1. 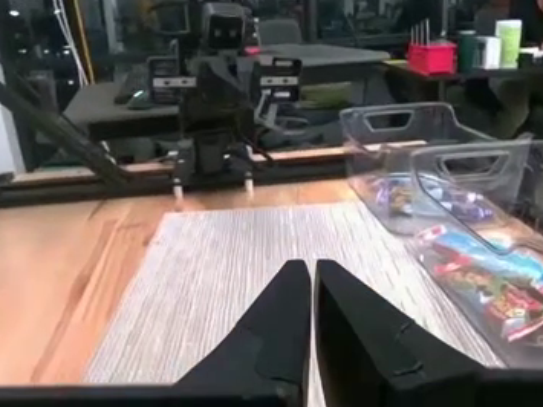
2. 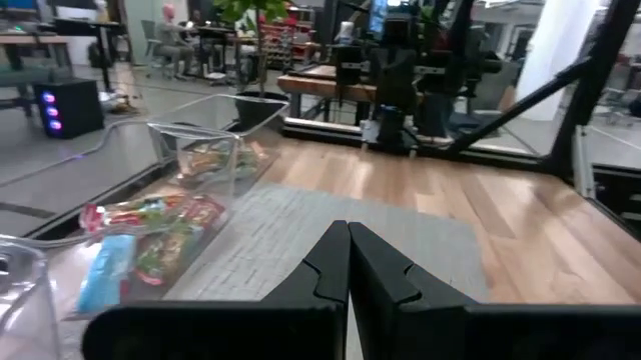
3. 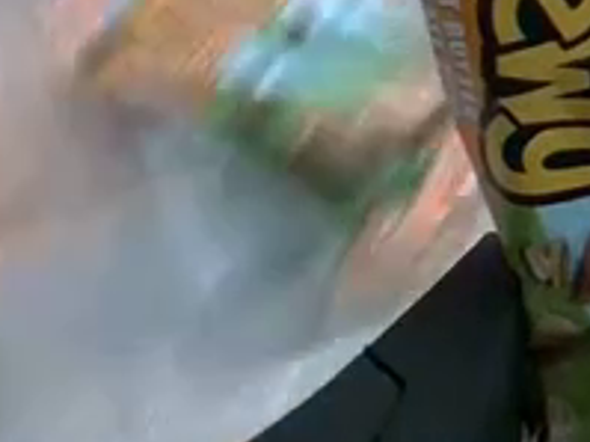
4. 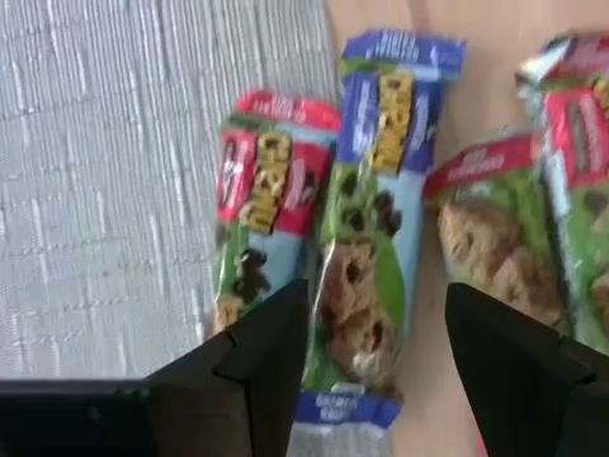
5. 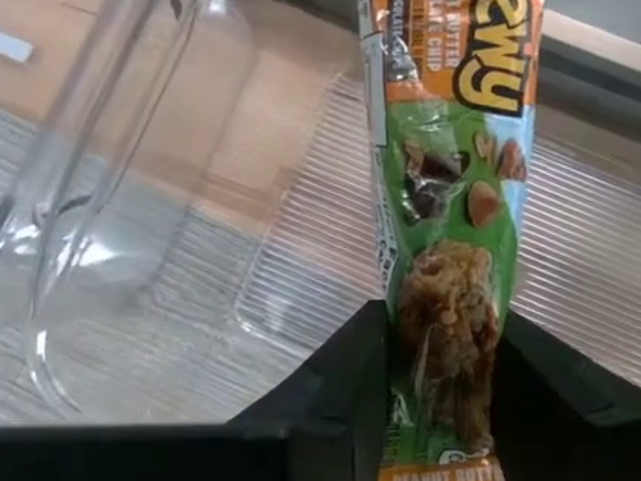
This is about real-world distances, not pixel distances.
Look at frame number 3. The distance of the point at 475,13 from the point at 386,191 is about 25.3 centimetres.
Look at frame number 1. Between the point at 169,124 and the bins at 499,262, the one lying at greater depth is the point at 169,124.
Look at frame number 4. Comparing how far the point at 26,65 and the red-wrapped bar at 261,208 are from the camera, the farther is the point at 26,65.
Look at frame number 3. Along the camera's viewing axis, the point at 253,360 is 33.0 centimetres out.
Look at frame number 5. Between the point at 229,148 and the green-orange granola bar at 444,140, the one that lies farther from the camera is the point at 229,148.
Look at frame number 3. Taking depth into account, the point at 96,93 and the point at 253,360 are 9.8 centimetres apart.
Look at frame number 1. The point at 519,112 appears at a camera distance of 324.3 centimetres.
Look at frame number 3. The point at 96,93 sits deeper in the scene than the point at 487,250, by 22.1 centimetres.
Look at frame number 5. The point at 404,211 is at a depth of 8.4 centimetres.
